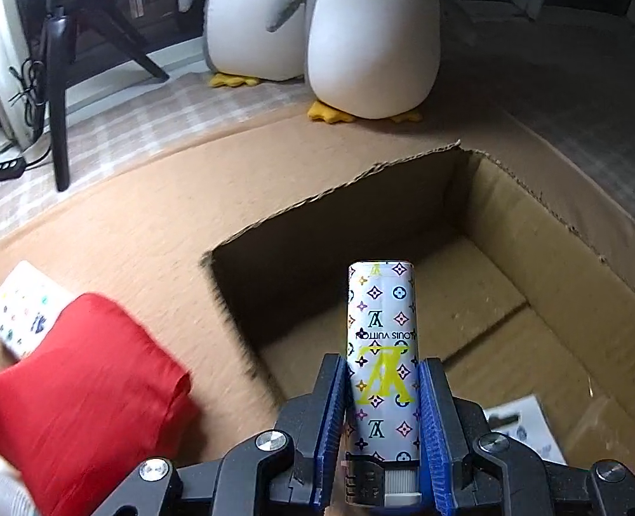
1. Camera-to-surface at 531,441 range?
I'd say 158 millimetres.
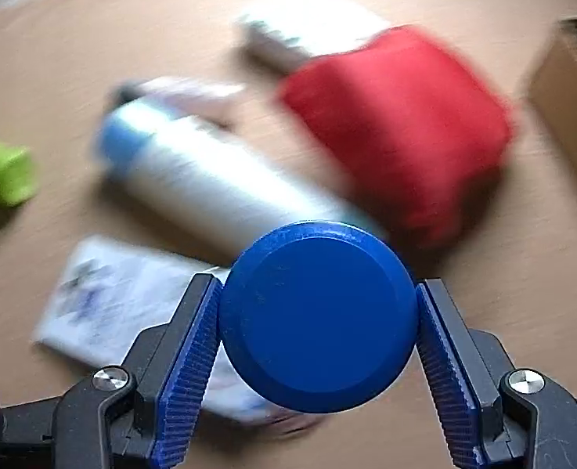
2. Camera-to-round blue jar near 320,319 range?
I'd say 107 millimetres.
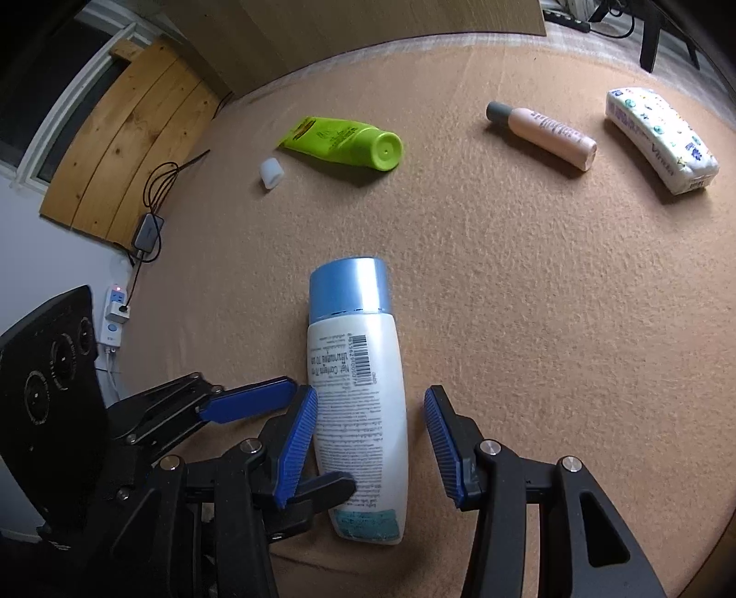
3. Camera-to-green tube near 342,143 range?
I'd say 169 millimetres.
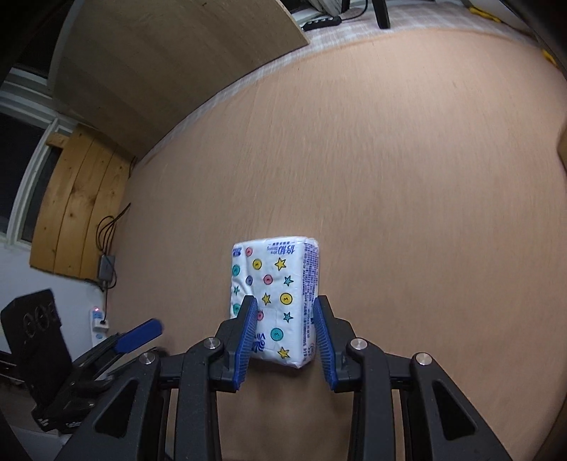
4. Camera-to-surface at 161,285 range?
I'd say 246 millimetres.
